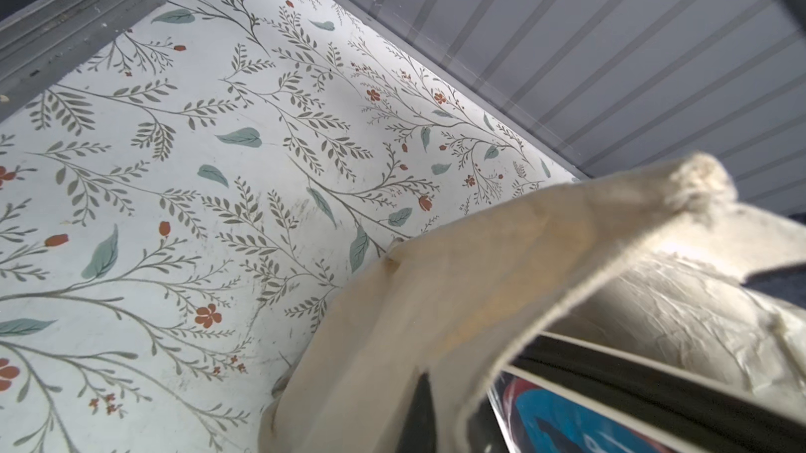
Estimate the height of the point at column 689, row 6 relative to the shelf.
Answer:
Its height is 22.0 centimetres.
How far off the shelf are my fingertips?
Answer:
The drop is 18.6 centimetres.
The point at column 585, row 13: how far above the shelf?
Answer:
Its height is 15.0 centimetres.
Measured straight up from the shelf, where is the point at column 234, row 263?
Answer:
It's 0.0 centimetres up.
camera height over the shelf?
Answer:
The camera is at 27.9 centimetres.
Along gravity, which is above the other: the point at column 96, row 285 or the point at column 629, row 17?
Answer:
The point at column 629, row 17 is higher.
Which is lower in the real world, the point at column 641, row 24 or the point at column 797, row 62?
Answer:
The point at column 641, row 24 is lower.
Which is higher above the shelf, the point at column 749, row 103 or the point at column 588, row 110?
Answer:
The point at column 749, row 103 is higher.
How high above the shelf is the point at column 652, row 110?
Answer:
It's 12.3 centimetres up.
